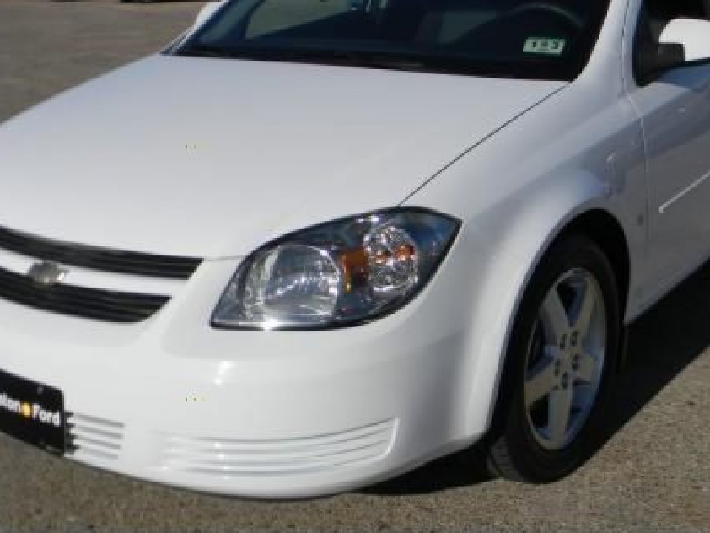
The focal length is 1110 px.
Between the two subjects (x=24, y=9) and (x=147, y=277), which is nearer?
(x=147, y=277)

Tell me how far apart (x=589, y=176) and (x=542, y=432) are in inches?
28.6

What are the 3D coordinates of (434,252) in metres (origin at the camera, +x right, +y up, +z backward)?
(0.19, 0.03, -2.59)

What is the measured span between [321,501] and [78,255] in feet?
3.27

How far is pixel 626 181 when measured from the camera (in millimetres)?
3204

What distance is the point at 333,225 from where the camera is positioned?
2.58 m

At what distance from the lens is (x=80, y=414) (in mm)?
2608

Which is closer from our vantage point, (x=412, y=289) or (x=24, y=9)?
(x=412, y=289)

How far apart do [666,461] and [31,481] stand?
1.84 meters

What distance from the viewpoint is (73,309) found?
2.65m

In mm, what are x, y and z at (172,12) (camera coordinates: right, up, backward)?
(-3287, 4579, -19970)

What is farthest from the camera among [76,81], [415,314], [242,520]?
[76,81]

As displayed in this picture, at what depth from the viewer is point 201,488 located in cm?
257

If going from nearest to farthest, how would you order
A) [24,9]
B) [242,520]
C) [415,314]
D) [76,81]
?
[415,314]
[242,520]
[76,81]
[24,9]

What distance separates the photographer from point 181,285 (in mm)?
2551

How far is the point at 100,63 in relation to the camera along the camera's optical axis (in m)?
12.4

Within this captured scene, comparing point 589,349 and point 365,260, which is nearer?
point 365,260

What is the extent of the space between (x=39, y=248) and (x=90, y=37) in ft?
44.4

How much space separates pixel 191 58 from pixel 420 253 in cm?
171

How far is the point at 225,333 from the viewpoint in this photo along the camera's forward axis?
252 cm

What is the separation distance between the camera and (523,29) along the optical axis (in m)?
3.52

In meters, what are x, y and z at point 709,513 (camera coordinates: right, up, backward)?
(0.95, -0.66, -2.98)

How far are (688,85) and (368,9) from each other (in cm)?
121
